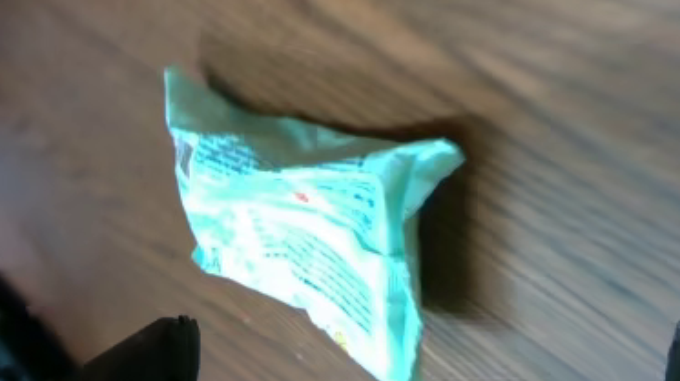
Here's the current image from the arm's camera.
Operator: what sideways move puts the gripper in line with the teal packet at pixel (301, 194)?
Options: right by 0.037 metres | left by 0.037 metres
Robot: left by 0.037 metres
Operator: Would a 0.049 metres advance of the TCP along its approach vector fall short of the teal packet at pixel (301, 194)?
Options: Yes | No
Robot: Yes
